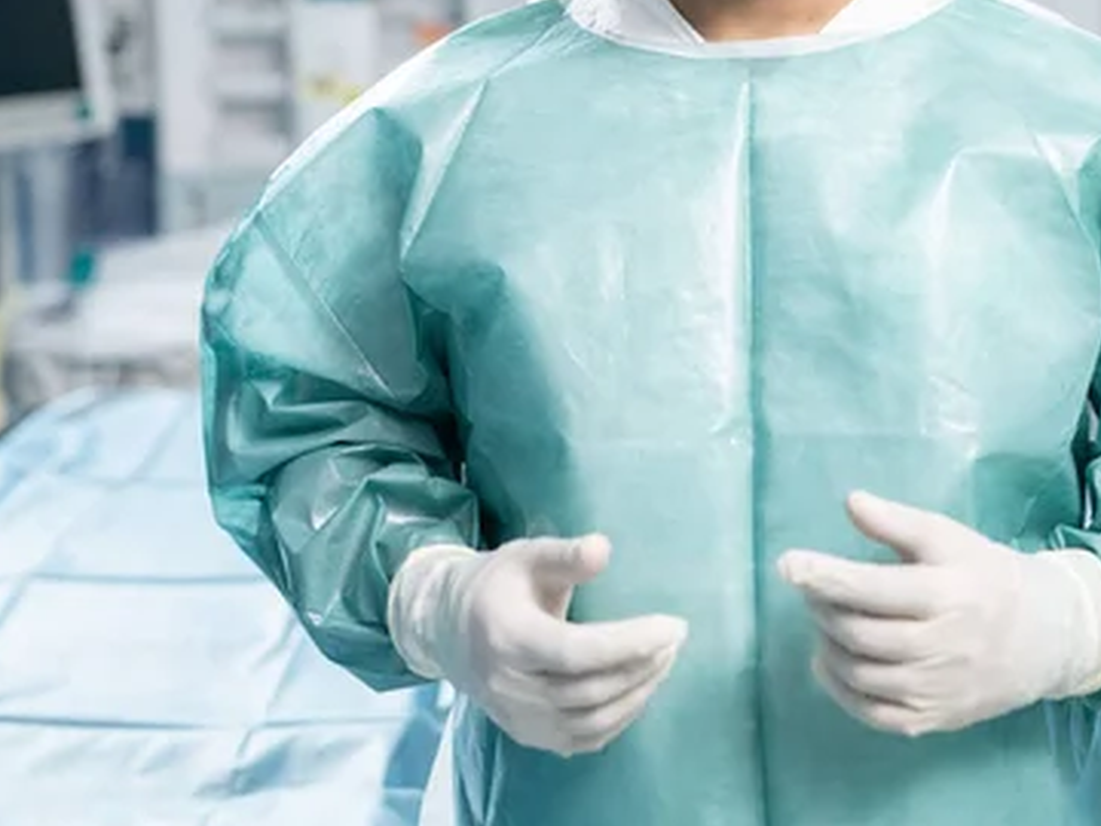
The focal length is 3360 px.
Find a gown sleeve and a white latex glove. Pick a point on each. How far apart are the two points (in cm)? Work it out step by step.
Gown sleeve: pixel (331, 399), depth ≈ 198.8 cm
White latex glove: pixel (955, 622), depth ≈ 176.9 cm
Gap across the image ≈ 35.8 cm
Depth gap = 198.8 − 176.9 = 21.9 cm
Total distance = √(gap across the image² + depth gap²) = √(35.8² + 21.9²) = 42.0 cm
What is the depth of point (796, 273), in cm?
189.1
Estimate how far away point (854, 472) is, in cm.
187.0
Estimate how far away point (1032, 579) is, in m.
1.81
